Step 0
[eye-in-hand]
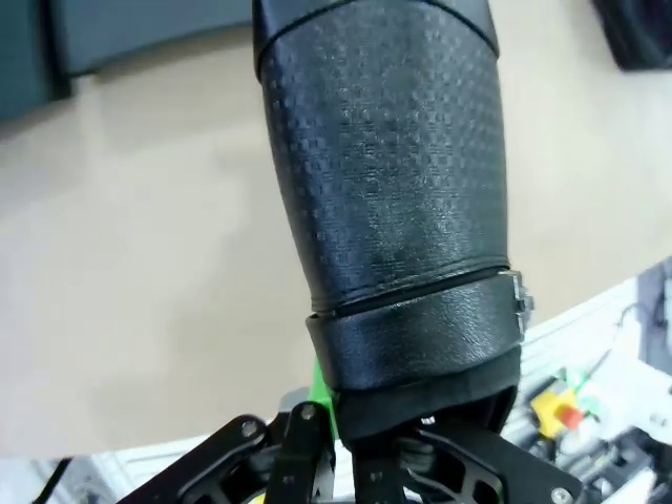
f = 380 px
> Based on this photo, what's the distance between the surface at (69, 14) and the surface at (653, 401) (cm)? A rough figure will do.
90
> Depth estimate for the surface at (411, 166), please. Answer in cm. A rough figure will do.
8
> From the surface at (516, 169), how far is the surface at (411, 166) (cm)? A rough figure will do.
34
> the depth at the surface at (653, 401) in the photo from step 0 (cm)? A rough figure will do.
46
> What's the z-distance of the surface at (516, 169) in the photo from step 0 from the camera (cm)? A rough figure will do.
37
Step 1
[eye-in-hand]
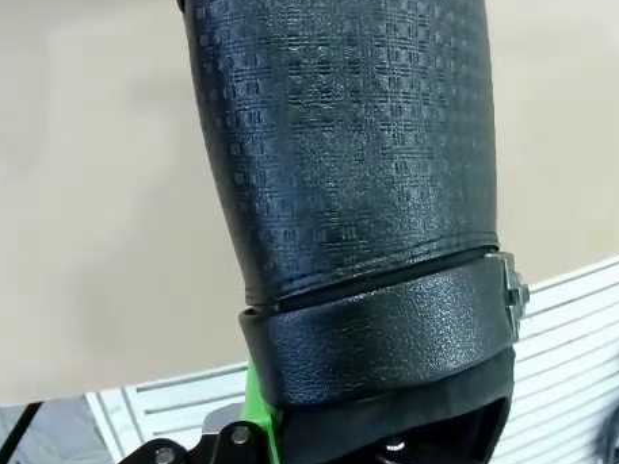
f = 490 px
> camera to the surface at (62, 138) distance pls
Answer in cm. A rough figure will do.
30
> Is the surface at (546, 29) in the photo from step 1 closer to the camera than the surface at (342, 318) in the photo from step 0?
no
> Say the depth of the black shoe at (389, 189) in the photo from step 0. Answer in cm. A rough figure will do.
9
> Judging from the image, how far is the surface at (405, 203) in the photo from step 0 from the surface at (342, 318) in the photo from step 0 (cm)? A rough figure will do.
3
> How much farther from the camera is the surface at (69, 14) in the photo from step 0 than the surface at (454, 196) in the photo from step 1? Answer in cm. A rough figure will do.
9
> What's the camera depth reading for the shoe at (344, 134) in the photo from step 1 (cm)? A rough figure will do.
9
